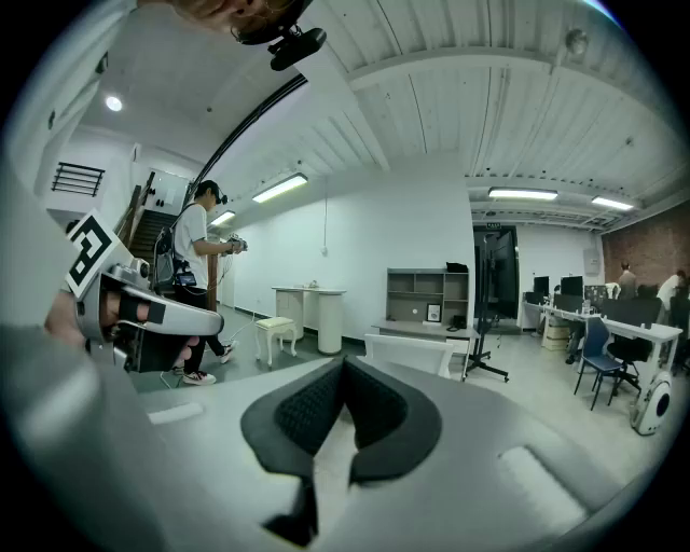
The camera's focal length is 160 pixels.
pixel 229,202 distance from the chair located at 416,349: 4.35 meters.
which farther pixel 268,284 or the chair located at 416,349: Pixel 268,284.
camera-to-pixel 302,297 distance: 2.27 meters.
front-most of pixel 354,326, pixel 229,347: Pixel 229,347.
